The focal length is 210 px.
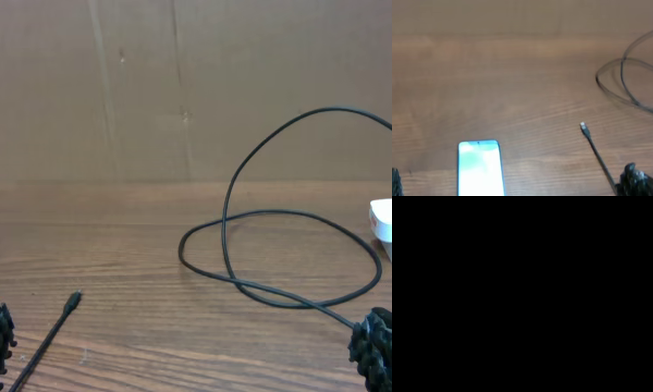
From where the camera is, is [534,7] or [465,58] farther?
[534,7]

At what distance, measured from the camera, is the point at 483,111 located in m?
0.44

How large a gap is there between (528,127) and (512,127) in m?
0.03

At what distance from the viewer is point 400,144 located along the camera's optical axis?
0.36 metres

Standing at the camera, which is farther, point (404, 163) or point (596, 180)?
point (596, 180)

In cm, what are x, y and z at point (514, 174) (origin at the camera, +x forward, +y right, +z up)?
(36.7, -1.4, -13.4)

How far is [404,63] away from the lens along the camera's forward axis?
18.89 inches

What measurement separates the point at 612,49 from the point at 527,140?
42.1cm

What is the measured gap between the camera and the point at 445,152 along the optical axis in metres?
0.37

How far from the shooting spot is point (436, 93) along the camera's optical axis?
443mm

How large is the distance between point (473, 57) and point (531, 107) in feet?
0.66

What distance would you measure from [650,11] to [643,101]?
0.32 metres

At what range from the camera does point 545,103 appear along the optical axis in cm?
48.0

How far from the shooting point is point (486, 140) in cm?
39.6

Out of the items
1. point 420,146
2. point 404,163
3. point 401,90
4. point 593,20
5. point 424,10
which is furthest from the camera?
point 593,20

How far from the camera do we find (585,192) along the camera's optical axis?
0.37 meters

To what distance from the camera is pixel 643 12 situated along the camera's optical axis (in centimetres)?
67.8

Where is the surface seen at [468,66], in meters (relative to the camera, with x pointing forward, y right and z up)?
(0.510, -0.134, 0.077)

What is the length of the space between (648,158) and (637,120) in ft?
0.31

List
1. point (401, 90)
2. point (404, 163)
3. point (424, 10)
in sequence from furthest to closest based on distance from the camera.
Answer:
point (424, 10), point (401, 90), point (404, 163)

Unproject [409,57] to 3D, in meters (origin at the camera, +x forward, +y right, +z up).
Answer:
(0.495, -0.274, 0.099)

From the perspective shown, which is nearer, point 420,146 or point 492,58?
point 420,146

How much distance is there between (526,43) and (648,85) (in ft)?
1.12
